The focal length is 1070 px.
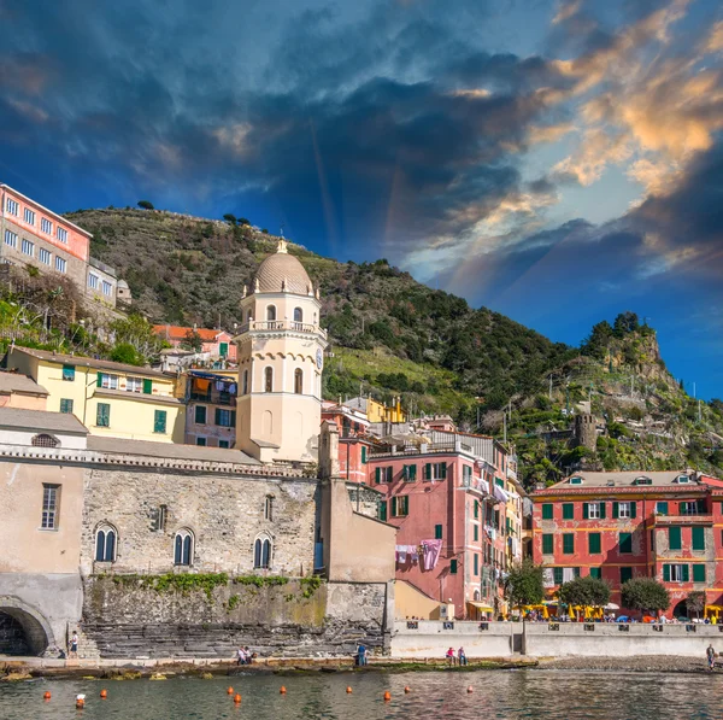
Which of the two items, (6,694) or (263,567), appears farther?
(263,567)

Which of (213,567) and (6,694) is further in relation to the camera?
(213,567)

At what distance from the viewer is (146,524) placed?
185 ft

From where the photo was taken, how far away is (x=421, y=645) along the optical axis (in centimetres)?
5878

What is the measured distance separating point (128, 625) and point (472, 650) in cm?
1892

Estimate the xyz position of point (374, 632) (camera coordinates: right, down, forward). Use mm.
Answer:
(700, 15076, 59000)

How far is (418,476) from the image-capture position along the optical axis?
228 ft

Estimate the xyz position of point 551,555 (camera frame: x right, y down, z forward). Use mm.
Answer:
(13968, 14367, 78438)

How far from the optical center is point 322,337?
67312 millimetres

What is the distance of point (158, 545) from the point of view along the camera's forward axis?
56469 mm

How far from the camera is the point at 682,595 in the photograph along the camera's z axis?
72.4m

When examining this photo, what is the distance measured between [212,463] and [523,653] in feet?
67.5

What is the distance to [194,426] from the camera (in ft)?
229

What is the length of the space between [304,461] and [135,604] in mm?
14038

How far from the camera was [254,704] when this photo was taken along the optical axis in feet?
145

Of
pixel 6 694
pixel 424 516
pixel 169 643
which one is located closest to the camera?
pixel 6 694

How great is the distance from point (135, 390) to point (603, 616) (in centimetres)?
3408

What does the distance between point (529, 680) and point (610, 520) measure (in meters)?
25.3

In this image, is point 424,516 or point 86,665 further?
point 424,516

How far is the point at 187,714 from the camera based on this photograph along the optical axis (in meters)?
41.0

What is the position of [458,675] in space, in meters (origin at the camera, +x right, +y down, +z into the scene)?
(4.98, 16.22, 54.75)

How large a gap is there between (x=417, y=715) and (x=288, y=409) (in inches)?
1028

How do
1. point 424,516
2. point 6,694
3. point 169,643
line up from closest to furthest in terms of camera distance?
point 6,694, point 169,643, point 424,516
